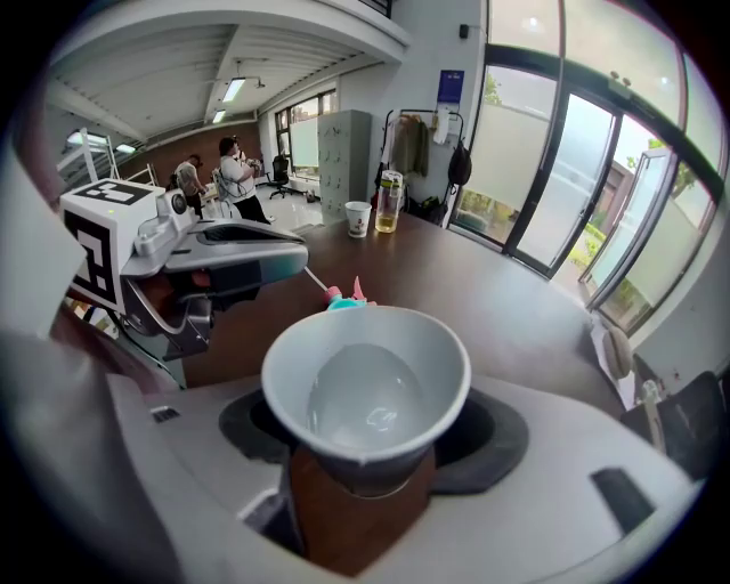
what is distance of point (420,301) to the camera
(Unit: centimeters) About 31.8 cm from the camera.
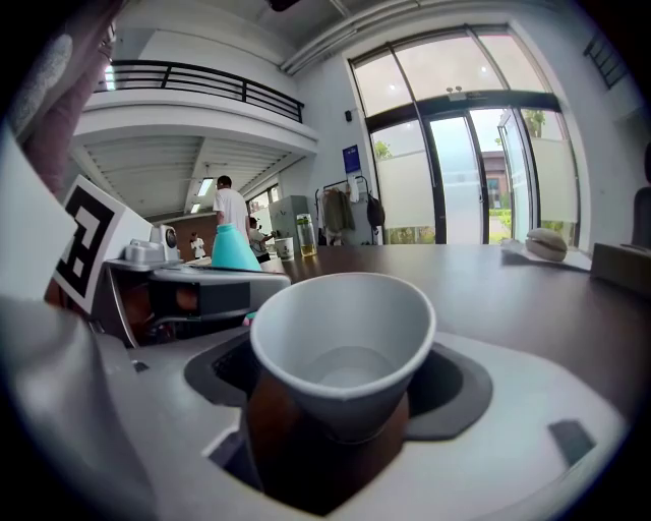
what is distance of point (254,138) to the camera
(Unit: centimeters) About 186.9 cm from the camera.
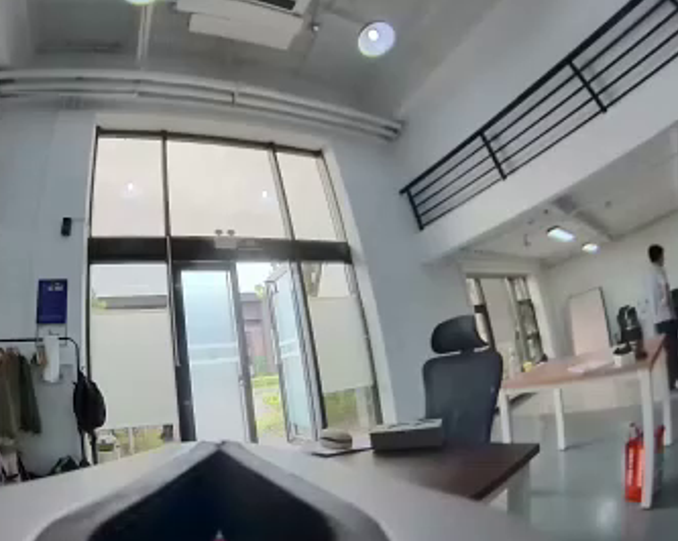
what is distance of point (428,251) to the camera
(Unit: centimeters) About 484.3 cm from the camera.
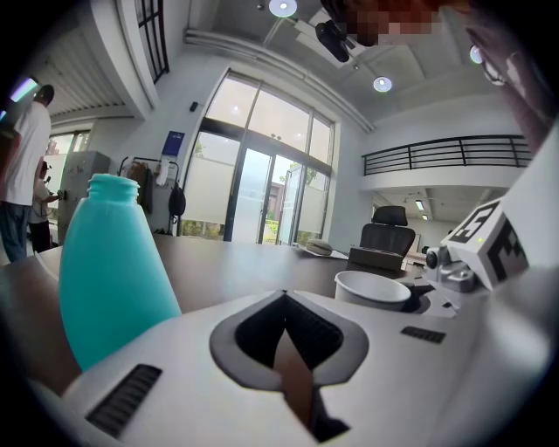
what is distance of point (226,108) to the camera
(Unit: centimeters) About 221.7 cm from the camera.
